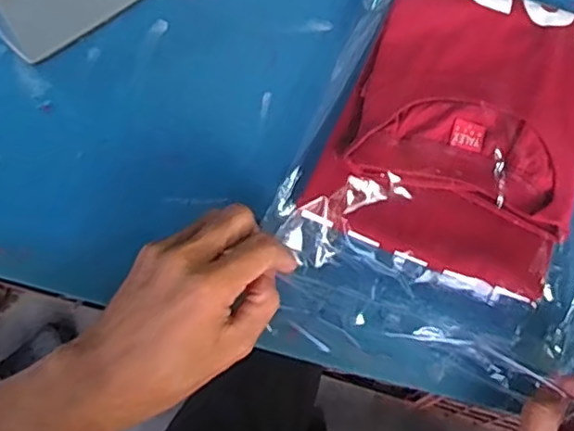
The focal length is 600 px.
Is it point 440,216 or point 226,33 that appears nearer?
point 440,216

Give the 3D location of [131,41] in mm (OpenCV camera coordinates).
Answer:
(-127, -143, 499)

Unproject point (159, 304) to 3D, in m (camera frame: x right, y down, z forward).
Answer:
(-0.069, 0.048, 0.343)

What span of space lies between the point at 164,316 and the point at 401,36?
28.1cm

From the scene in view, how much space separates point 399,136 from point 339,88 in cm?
6.0

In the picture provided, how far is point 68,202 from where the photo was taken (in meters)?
0.447

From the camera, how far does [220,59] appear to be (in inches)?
19.46

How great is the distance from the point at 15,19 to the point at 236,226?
240 mm

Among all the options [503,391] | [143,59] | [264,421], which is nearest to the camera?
[503,391]

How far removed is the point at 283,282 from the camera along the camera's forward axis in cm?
41.5

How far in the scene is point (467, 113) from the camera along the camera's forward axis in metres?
0.446

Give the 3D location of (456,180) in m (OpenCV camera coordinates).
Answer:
(0.122, -0.025, 0.425)

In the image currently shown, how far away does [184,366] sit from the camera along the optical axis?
35.7cm

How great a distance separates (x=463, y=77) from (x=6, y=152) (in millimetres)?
348

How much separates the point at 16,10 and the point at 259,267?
0.268 m

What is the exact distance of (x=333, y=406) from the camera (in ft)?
4.070

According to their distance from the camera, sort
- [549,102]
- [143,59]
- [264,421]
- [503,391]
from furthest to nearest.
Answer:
[264,421], [143,59], [549,102], [503,391]

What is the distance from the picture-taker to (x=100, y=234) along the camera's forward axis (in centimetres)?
43.7

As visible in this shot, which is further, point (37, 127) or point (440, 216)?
point (37, 127)

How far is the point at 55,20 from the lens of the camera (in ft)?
1.549

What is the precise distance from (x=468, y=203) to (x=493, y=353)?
102 mm

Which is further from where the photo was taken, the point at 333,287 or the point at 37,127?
the point at 37,127

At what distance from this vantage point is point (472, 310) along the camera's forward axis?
40.1cm
